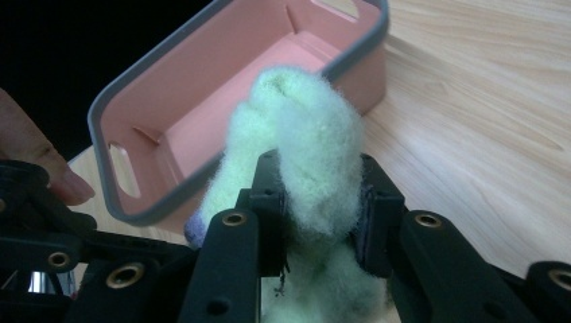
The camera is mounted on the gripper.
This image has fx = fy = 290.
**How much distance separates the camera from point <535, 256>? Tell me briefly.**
The range from the camera to point <535, 256> is 18.2 centimetres.

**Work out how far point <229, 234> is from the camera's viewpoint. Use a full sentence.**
The estimated depth of point <229, 234> from the camera is 6.5 centimetres.

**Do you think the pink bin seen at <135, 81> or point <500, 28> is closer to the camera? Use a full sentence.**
In the comparison between the pink bin seen at <135, 81> and point <500, 28>, the closer to the camera is point <500, 28>.

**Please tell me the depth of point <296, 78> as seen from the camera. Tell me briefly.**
Point <296, 78> lies at roughly 8.2 centimetres from the camera.

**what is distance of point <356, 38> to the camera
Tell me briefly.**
The camera sees point <356, 38> at a depth of 28.5 centimetres.

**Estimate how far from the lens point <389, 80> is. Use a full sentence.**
In this image, the depth of point <389, 80> is roughly 28.7 centimetres.

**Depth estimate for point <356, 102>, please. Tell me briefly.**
Point <356, 102> lies at roughly 25.7 centimetres from the camera.

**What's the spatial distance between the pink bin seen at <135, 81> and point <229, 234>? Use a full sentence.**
The 3D distance between the pink bin seen at <135, 81> and point <229, 234> comes to 32.1 centimetres.

